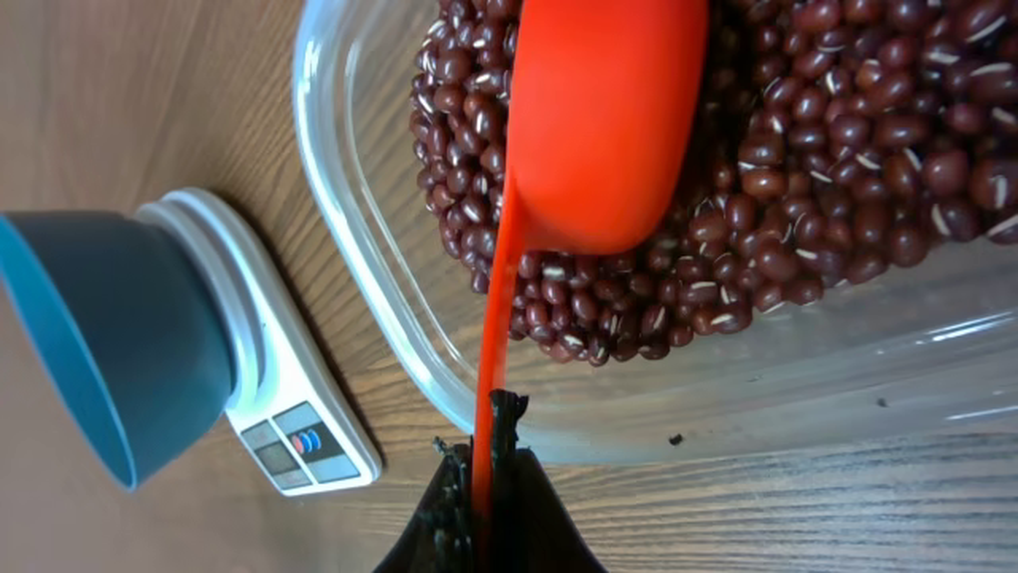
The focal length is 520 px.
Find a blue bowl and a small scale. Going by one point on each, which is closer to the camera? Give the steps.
Blue bowl: at (115, 304), depth ≈ 24.1 cm
Small scale: at (291, 416), depth ≈ 31.9 cm
Comparison: 24.1 < 31.9
Answer: blue bowl
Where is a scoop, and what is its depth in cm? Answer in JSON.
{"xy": [610, 54], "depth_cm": 8.8}
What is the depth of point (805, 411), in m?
0.148
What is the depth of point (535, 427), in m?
0.214
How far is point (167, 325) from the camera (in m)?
0.258
